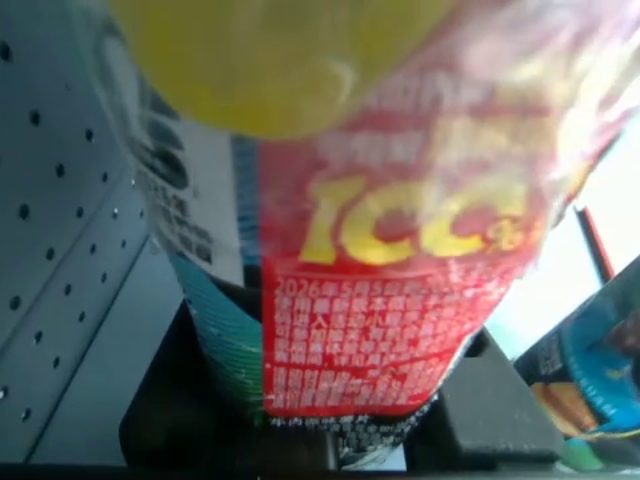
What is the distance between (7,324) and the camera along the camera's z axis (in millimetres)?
147

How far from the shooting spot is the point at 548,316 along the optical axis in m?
0.268

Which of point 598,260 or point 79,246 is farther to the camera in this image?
point 598,260

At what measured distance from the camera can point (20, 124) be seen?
0.136 meters

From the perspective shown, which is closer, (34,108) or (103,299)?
(34,108)

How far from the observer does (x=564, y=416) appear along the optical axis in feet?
0.636

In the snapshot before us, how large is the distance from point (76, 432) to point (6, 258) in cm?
9.3

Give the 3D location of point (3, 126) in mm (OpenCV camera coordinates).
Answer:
(-100, -36, 129)

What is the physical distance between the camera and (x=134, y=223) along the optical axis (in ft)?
0.765

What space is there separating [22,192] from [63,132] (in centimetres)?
3.0

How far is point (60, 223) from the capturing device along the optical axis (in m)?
0.167

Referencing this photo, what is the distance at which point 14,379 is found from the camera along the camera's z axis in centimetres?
15.7

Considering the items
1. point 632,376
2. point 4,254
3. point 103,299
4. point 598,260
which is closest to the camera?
point 4,254

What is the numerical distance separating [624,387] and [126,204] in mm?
233

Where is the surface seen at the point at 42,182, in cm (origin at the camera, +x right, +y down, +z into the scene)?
(-10.2, -2.1, 15.1)

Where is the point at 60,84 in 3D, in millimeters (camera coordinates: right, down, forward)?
(-97, -58, 154)

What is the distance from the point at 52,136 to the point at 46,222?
1.27 inches

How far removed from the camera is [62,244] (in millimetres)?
171

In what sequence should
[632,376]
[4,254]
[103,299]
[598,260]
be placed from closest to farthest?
[4,254], [632,376], [103,299], [598,260]

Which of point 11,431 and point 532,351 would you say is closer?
point 11,431

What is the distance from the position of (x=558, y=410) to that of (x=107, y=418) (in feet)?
0.662

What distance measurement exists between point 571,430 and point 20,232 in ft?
0.758

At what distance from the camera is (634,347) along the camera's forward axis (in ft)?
0.559
